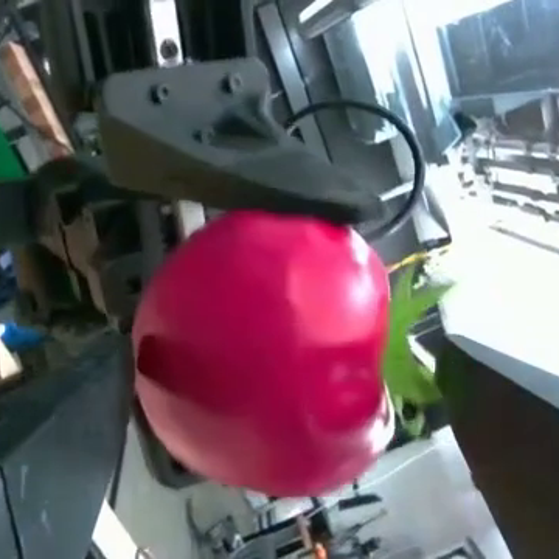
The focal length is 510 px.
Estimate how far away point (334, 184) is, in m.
0.115
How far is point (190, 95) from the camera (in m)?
0.145
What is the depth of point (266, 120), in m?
0.147
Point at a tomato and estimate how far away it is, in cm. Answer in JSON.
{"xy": [261, 356], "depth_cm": 9.7}
